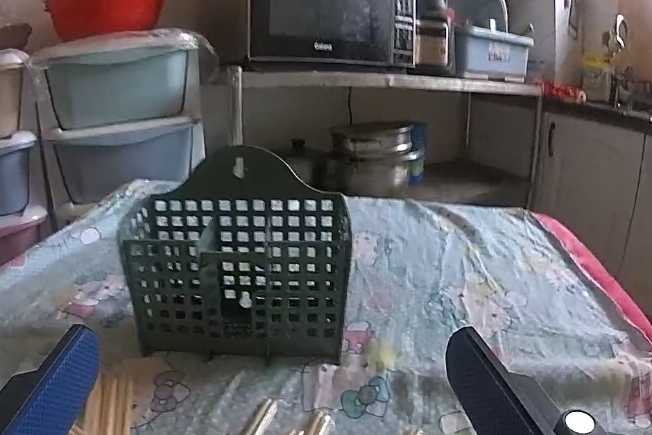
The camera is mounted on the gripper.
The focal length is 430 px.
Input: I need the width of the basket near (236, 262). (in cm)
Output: Roughly 17.4 centimetres.
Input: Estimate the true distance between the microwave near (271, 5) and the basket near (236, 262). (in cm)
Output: Somewhere around 70.9 centimetres.
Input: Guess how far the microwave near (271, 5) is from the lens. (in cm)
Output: Approximately 83.6 centimetres.
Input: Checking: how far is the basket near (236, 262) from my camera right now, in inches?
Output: Roughly 12.4 inches from the viewpoint.
